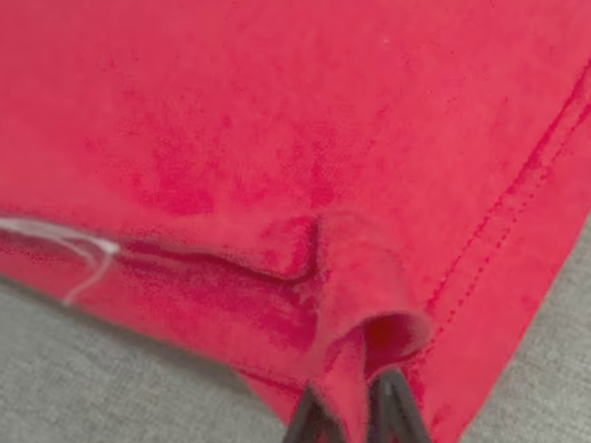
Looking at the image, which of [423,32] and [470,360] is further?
[423,32]

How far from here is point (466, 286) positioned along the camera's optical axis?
0.14 meters

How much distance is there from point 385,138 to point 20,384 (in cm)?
10.4

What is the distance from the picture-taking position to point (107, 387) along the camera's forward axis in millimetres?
151

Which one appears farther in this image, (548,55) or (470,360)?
(548,55)

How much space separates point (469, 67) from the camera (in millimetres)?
167

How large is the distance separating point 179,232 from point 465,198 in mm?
66

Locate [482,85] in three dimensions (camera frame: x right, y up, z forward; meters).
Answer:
(0.045, 0.032, 0.164)

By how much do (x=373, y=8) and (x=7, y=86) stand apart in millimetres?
99

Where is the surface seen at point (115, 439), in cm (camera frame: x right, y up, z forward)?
(-4.1, -4.9, 14.6)

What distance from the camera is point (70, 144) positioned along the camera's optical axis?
0.18 m

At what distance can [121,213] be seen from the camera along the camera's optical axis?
16.2 cm

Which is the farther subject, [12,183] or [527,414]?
[12,183]

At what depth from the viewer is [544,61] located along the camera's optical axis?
0.16 meters

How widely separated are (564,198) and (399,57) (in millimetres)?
54

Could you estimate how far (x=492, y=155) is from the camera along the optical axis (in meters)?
0.15

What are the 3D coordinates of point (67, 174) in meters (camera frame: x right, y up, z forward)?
(-0.057, 0.011, 0.172)

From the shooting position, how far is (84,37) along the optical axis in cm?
19.0

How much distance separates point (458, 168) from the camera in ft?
0.51
